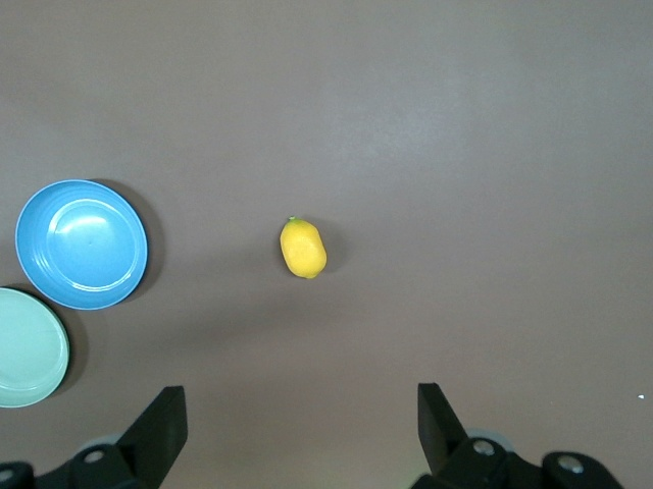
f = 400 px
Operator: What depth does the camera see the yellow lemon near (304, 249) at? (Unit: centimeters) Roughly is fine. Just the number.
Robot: 54
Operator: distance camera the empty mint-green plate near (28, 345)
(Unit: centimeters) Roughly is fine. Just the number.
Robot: 62
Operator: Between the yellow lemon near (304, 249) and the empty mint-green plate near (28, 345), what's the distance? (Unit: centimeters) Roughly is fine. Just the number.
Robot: 47
